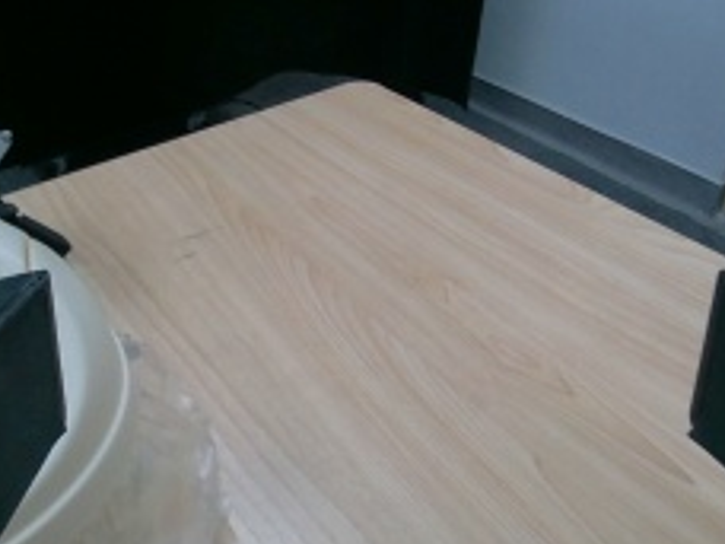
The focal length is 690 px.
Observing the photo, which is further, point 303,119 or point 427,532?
point 303,119

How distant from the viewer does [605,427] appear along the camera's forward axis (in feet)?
1.25

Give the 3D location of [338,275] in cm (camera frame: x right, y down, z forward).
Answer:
(-1.7, 0.2, 47.8)

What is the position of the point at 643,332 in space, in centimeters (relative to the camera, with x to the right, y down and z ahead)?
(17.2, 3.7, 43.7)

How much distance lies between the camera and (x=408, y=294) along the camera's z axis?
1.519 feet

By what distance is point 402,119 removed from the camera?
0.67 meters

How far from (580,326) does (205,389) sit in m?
0.23

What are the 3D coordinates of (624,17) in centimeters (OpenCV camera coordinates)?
(56.4, -55.0, 150.8)

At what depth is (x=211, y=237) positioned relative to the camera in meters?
0.51

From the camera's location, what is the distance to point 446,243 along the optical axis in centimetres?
50.7

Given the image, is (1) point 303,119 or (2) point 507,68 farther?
(2) point 507,68

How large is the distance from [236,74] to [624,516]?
1.19 metres

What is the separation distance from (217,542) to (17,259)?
0.18 metres

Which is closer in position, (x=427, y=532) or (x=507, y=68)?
(x=427, y=532)

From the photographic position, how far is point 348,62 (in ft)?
5.03

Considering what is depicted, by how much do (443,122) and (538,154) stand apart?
1.13 m

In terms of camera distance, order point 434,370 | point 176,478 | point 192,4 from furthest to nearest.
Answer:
point 192,4
point 434,370
point 176,478

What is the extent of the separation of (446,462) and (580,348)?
0.397ft

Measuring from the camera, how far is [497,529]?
1.093ft

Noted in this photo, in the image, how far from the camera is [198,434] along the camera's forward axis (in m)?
0.30

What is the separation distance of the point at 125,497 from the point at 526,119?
1.71 meters

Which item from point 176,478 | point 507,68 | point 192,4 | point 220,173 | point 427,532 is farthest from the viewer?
point 507,68

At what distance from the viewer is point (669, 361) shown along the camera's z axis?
16.55 inches
